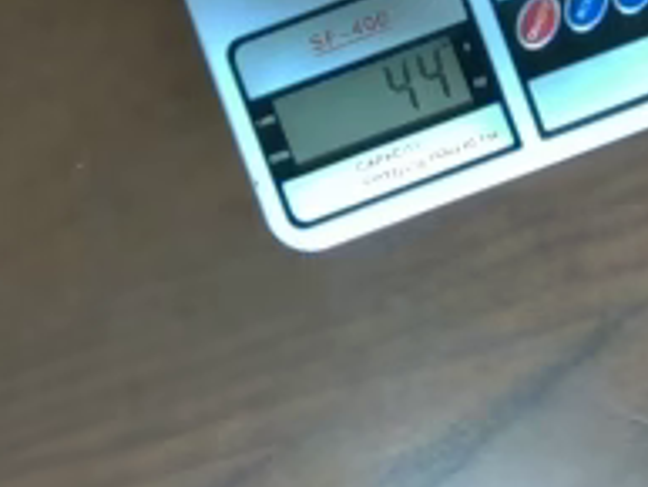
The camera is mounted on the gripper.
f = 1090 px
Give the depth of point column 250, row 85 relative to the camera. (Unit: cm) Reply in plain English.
Point column 250, row 85 appears at a camera distance of 30.0 cm.
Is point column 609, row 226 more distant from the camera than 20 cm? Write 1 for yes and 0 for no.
1
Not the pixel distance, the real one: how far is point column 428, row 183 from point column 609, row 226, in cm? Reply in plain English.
The distance separating point column 428, row 183 and point column 609, row 226 is roughly 5.6 cm.
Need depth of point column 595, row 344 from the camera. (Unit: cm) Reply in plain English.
The camera is separated from point column 595, row 344 by 31.2 cm.
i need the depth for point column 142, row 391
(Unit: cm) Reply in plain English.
The range from the camera to point column 142, row 391 is 32.0 cm.
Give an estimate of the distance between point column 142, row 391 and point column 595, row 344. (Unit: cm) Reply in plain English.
From point column 142, row 391 to point column 595, row 344 it is 13.1 cm.
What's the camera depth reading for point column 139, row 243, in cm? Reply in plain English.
The distance from the camera to point column 139, row 243 is 32.2 cm.
